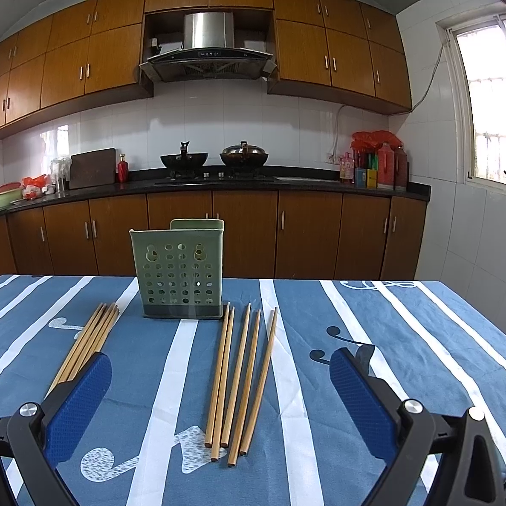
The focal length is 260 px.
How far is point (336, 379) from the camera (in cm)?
10.2
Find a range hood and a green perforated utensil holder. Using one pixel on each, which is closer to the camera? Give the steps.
Range hood: pixel (208, 54), depth: about 118.7 cm
Green perforated utensil holder: pixel (177, 262), depth: about 36.8 cm
Depths: 36.8 < 118.7
Answer: green perforated utensil holder
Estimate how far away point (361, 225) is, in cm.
149.5
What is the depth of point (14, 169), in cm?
178.4
